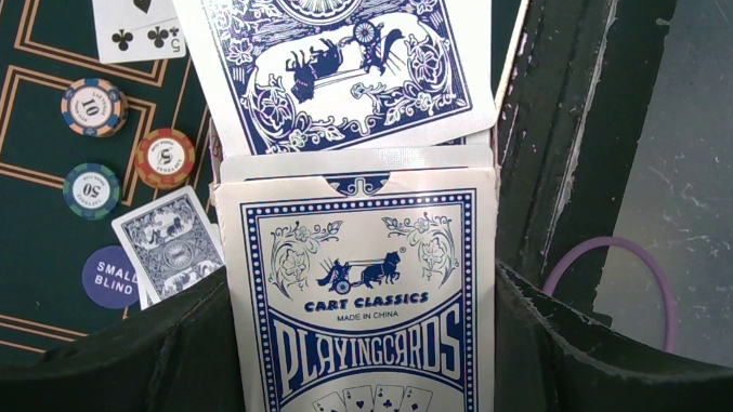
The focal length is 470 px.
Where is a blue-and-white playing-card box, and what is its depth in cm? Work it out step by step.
Position in the image: (362, 269)
Edge pixels: (233, 306), (493, 303)
Size in the image = sqrt((493 - 233)^2 + (306 - 303)^2) = 260 px
True size: about 6.2 cm
Depth = focal length * true size / size in the image = 470 * 6.2 / 260 = 11.2 cm
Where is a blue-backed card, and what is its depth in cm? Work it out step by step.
Position in the image: (171, 244)
Edge pixels: (132, 262), (209, 226)
Size in the image = sqrt((209 - 132)^2 + (262 - 226)^2) = 85 px
True size: about 6.2 cm
Depth = focal length * true size / size in the image = 470 * 6.2 / 85 = 34.3 cm
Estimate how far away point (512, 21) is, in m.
0.36
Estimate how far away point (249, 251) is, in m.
0.11
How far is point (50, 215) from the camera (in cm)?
34.0
